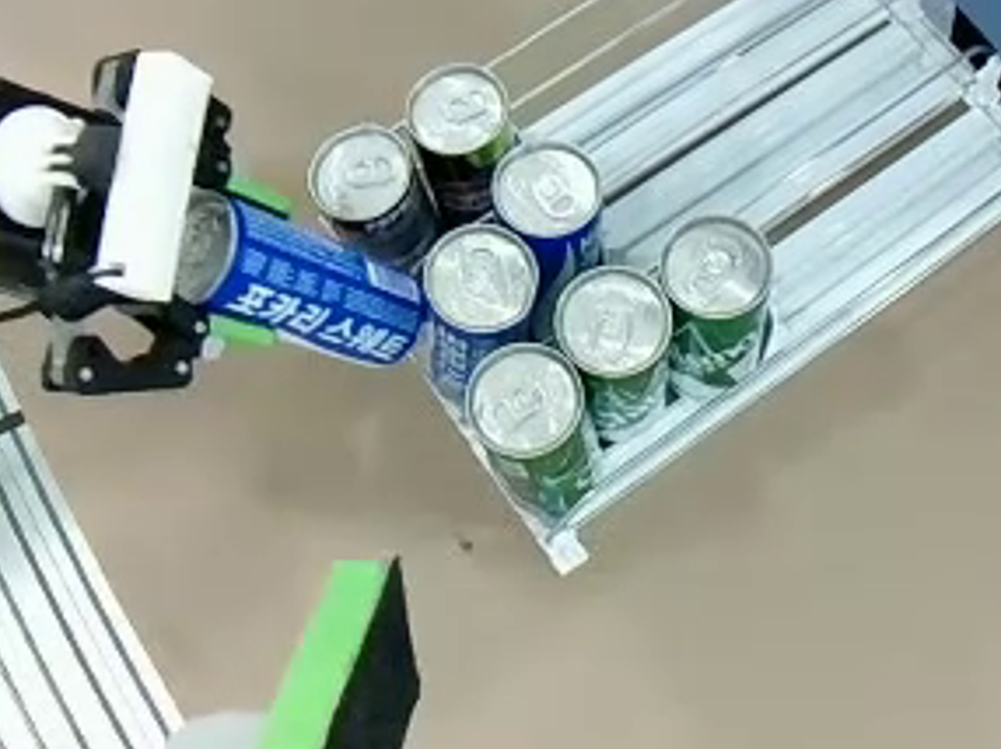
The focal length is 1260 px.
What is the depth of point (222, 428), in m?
0.678
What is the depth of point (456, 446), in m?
0.677
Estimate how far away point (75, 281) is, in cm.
39.0
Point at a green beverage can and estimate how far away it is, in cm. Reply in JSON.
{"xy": [614, 320], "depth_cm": 55.5}
